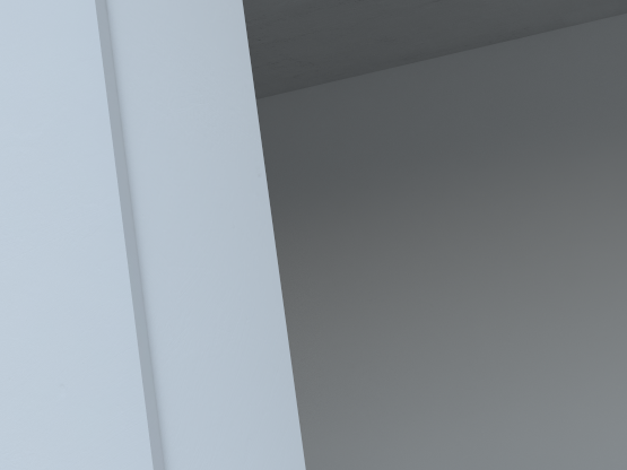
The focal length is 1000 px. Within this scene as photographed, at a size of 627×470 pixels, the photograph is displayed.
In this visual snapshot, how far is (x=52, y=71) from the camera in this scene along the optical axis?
1527 mm

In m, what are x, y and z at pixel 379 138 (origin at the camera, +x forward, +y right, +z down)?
(7.16, 0.47, -0.69)

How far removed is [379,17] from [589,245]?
2.06m

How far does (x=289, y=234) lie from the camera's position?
24.3ft

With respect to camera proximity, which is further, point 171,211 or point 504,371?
point 504,371

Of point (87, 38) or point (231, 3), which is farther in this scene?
point (87, 38)

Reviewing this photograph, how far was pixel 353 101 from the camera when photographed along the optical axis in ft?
23.8

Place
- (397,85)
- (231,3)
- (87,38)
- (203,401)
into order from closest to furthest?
(203,401)
(231,3)
(87,38)
(397,85)

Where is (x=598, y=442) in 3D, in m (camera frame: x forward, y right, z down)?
(6.47, 1.88, 1.37)

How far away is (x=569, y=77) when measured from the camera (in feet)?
21.8

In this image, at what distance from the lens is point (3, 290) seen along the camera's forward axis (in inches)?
60.7

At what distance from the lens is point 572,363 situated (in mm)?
6556

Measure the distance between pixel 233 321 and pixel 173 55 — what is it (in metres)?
0.32

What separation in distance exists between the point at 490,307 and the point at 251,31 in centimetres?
246

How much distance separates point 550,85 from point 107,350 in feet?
18.7

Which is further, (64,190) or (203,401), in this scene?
(64,190)

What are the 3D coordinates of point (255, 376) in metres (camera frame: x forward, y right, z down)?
(1.25, -0.07, 0.18)

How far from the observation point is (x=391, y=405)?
703cm

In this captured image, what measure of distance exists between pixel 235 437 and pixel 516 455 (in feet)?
19.1

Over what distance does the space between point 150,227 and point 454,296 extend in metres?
5.93

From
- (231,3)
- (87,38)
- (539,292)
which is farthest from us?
(539,292)

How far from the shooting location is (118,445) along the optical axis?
1454 millimetres

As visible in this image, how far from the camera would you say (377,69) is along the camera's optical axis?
281 inches
